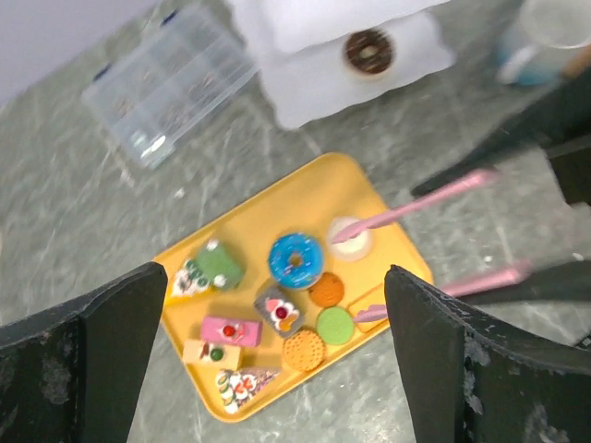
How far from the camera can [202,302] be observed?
0.49 m

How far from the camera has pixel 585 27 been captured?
0.46 metres

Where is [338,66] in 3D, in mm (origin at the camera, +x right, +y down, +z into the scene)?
(58, -210, 541)

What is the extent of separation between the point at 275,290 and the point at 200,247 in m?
0.12

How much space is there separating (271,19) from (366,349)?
38.3 cm

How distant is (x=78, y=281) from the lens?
0.51 meters

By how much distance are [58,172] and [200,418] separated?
0.38 m

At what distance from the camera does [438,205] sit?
508 mm

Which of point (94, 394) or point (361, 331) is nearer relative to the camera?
point (94, 394)

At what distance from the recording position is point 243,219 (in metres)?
0.52

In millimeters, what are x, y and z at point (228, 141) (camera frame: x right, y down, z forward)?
(-91, -108, 541)

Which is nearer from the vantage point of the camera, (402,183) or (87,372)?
(87,372)

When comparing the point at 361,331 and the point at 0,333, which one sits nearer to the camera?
the point at 0,333

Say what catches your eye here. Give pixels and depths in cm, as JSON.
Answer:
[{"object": "chocolate donut", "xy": [368, 52], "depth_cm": 52.9}, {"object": "blue donut", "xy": [296, 259], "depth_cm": 48.5}]

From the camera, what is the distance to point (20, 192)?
0.54 metres

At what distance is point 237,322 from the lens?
0.45 m

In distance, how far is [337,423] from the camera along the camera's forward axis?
1.511 ft

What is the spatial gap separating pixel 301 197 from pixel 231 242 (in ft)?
0.35
